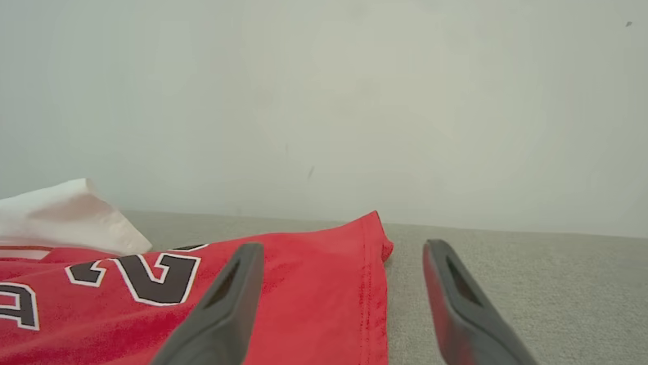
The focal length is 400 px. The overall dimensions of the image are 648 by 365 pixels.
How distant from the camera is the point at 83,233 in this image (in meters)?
0.34

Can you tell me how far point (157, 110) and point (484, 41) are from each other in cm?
45.6

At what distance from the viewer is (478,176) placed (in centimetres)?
54.2

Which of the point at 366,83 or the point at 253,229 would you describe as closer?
the point at 253,229

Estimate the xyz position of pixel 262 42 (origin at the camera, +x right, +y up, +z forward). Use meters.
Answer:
(-0.078, 0.179, 0.556)

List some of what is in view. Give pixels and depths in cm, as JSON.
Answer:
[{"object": "garment", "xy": [119, 358], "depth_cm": 22.5}]

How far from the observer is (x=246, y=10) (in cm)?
54.8

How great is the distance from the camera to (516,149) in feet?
1.70

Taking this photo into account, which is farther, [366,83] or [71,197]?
[366,83]

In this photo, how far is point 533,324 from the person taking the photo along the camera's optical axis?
0.844 feet

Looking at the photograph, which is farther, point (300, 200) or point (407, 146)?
point (300, 200)

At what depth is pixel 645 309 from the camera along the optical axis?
10.63 inches

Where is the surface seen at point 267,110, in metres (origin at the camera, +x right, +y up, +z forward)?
(-0.077, 0.098, 0.584)

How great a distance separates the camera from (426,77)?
1.707 feet

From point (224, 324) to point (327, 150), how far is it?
1.661 ft

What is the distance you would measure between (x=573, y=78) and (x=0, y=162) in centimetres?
88.7

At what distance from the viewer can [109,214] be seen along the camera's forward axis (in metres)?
0.35

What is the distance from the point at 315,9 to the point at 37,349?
45.7 cm
